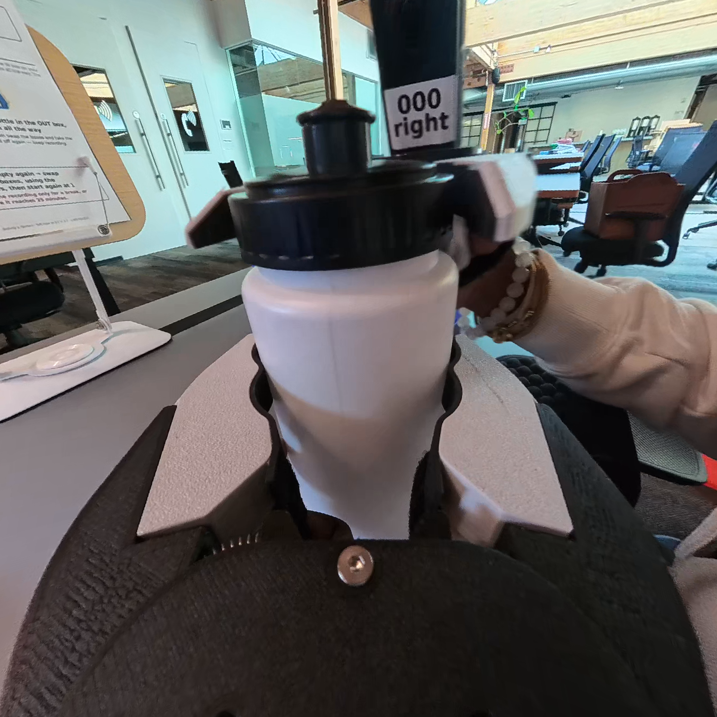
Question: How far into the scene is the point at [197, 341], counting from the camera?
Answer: 458 millimeters

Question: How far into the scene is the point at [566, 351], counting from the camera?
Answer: 245 millimeters

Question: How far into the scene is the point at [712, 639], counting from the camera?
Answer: 149 millimeters

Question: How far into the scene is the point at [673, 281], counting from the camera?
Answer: 2333 millimeters

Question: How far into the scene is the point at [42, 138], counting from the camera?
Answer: 352 millimeters

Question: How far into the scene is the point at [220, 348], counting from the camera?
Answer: 437 millimeters

